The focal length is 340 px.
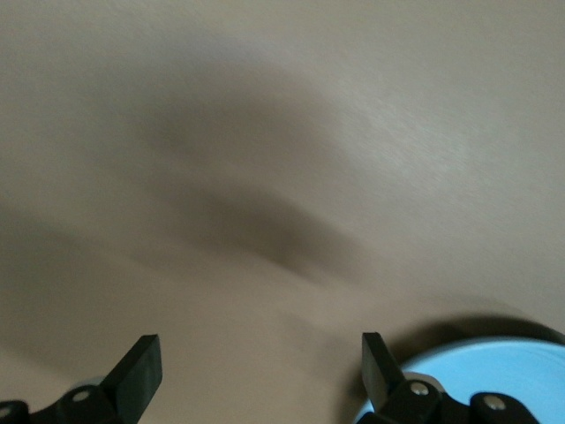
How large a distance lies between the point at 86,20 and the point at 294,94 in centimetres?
12.7

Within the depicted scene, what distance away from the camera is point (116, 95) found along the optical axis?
20.3 cm

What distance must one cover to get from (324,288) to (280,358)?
0.06m

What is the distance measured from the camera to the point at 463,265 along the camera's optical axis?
0.691ft

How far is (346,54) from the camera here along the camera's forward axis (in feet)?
0.61

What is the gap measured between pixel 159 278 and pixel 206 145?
9.7 centimetres

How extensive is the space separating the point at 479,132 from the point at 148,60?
7.61 inches

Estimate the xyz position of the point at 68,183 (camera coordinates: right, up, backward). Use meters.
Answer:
(-0.140, 0.020, -0.220)

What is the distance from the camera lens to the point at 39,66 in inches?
7.97

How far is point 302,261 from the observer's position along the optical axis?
0.22 m

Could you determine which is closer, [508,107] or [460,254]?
[508,107]

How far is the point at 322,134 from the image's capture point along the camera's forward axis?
19.8cm

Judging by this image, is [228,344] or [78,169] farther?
[228,344]

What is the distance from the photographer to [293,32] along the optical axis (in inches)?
7.32

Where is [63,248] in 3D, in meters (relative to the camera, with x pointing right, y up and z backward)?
(-0.152, -0.024, -0.232)

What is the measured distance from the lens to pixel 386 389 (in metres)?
0.11

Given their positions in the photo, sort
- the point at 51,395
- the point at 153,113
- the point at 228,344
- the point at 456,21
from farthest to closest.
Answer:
the point at 51,395, the point at 228,344, the point at 153,113, the point at 456,21
